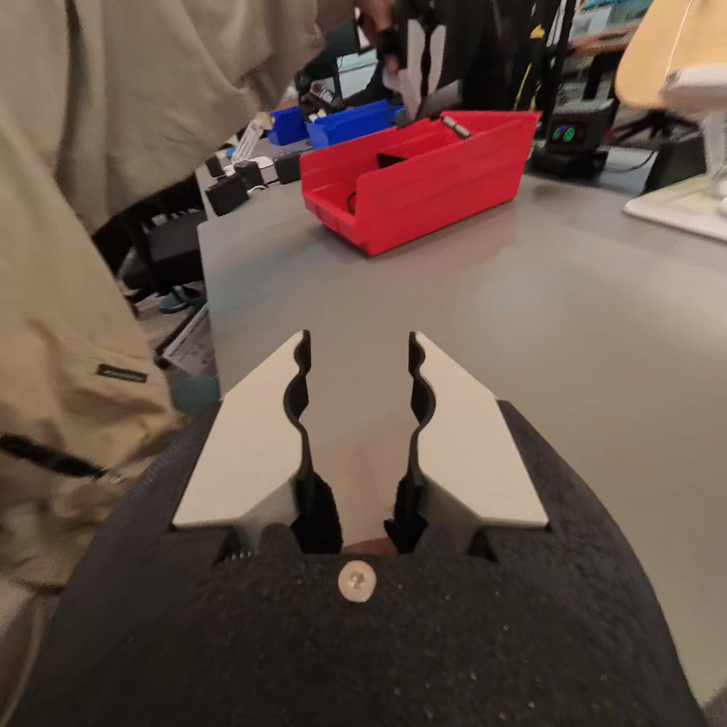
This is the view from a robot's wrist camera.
Of the two, the point at (344, 295) and the grey table near (514, 315), which one is farther back?
A. the grey table near (514, 315)
B. the point at (344, 295)
B
Let me know the depth of the point at (392, 346).
A. 26 in
B. 12 in
C. 18 in
D. 8 in
B
which is nearer, the point at (236, 412) or the point at (377, 214)
A. the point at (377, 214)
B. the point at (236, 412)
B
quick check: the red bin near (413, 186) or the point at (19, 434) closer to cam?
A. the point at (19, 434)
B. the red bin near (413, 186)
A
Depth reading at the point at (692, 24)?
A. 24 in
B. 47 in
C. 12 in
C
The point at (127, 86) — depth?
A. 6 in
B. 11 in
B
How much distance lies between the red bin near (413, 186) and the grey table near (514, 315), point to point?
A. 8 in
B. 5 in
A
